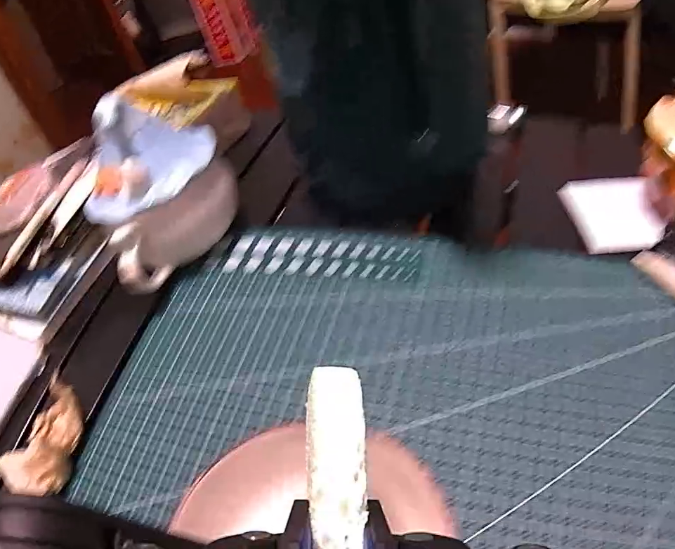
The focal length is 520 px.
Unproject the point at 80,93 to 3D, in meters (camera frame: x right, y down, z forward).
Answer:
(-1.269, -0.979, 2.324)

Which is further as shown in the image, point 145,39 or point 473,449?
point 145,39

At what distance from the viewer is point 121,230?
1.107ft

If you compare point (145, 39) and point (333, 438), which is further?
point (145, 39)

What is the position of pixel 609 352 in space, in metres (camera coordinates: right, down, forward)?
(0.154, 0.038, 0.267)

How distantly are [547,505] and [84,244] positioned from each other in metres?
0.39

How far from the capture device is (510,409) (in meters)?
0.26

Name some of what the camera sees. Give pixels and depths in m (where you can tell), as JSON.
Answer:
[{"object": "sponge", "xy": [334, 438], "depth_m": 0.121}, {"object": "bowl", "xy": [241, 495]}, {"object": "white pot", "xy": [189, 220], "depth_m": 0.360}]

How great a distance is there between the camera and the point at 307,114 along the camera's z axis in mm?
347

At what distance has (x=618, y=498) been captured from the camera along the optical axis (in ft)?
0.69

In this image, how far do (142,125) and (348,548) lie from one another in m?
0.32

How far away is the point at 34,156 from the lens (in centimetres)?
170.7

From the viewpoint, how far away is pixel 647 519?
0.648 ft

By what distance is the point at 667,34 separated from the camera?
4.056ft

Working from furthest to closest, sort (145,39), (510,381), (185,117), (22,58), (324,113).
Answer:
(145,39), (22,58), (185,117), (324,113), (510,381)

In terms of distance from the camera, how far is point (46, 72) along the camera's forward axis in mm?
2460

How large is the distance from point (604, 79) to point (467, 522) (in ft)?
4.76

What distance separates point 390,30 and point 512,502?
0.857 ft
